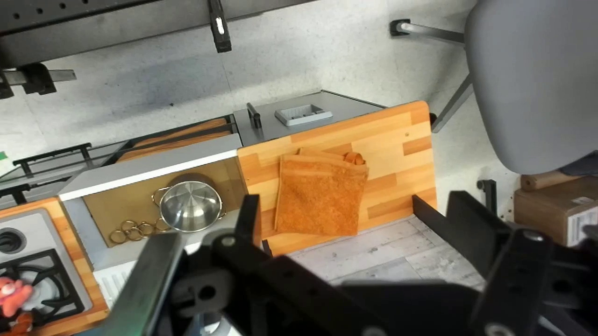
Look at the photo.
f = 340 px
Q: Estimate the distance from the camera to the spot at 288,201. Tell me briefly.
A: The camera is 68.7 centimeters from the spot at 288,201.
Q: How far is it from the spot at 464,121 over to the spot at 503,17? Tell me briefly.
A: Looks like 65.3 centimeters.
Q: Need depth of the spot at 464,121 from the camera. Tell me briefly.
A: About 136.9 centimeters from the camera.
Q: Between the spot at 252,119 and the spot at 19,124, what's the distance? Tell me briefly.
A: About 80.1 centimeters, straight-line.
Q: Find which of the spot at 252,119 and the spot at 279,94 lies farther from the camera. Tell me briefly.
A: The spot at 279,94, by depth.
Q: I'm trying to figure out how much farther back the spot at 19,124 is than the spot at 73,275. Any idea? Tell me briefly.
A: Just about 43.7 centimeters.
